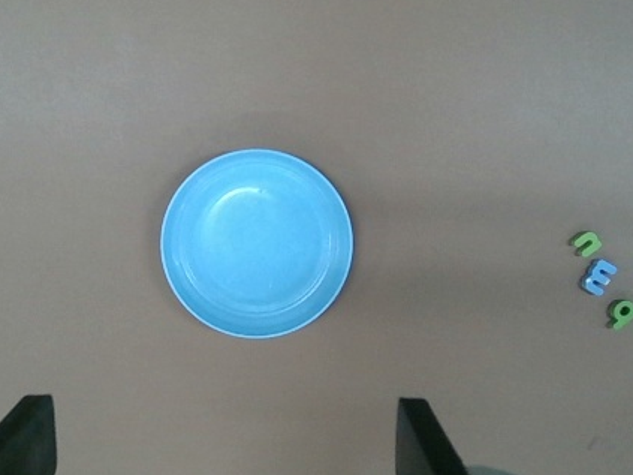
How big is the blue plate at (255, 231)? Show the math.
Actual size ≈ 19.9 cm
Edges: (162, 244), (352, 244)
Size in the image = 352 − 162 = 190 px
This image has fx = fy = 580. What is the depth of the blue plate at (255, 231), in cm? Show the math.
Distance from the camera = focal length × actual size ÷ size in the image = 580 × 19.9 ÷ 190 = 60.7 cm
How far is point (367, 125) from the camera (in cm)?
61.7
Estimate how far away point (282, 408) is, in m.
0.66
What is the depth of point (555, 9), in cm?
60.6
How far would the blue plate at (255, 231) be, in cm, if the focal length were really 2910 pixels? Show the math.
Distance from the camera = focal length × actual size ÷ size in the image = 2910 × 19.9 ÷ 190 = 304.8 cm
